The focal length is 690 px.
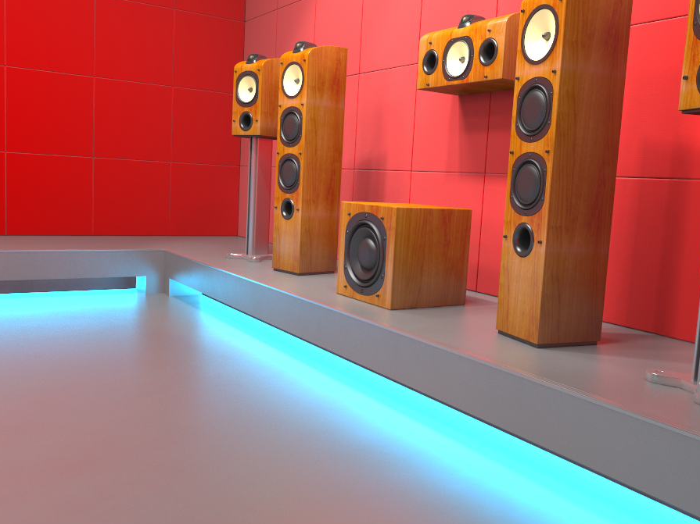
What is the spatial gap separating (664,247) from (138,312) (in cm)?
236

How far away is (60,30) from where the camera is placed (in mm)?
4221

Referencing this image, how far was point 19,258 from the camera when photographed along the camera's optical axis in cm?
352

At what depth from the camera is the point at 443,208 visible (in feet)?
8.19

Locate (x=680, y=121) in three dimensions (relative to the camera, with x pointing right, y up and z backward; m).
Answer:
(1.03, 0.44, -2.14)

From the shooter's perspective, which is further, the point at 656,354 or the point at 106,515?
the point at 656,354

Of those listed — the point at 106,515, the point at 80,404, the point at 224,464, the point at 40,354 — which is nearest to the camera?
the point at 106,515

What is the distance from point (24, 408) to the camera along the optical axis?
1.98 meters

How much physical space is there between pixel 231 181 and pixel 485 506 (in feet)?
12.4

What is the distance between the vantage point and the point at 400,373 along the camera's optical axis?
2072mm

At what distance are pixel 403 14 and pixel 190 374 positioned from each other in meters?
2.00

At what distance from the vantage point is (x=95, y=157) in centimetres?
442

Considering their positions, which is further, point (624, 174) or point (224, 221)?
point (224, 221)

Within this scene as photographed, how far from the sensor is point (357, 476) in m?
1.63

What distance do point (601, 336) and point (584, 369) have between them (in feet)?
1.53

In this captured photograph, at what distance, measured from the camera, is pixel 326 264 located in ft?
10.6

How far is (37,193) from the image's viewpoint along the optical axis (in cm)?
426

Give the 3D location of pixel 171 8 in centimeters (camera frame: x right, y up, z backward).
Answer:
(-117, 167, -456)

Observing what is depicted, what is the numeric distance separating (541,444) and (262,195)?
236 centimetres

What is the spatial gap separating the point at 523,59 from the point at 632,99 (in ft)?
1.70

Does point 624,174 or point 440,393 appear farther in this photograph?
point 624,174

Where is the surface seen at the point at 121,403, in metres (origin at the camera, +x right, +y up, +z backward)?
(-0.67, -0.42, -2.06)

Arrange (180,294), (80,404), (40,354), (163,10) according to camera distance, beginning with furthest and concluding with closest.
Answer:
1. (163,10)
2. (180,294)
3. (40,354)
4. (80,404)
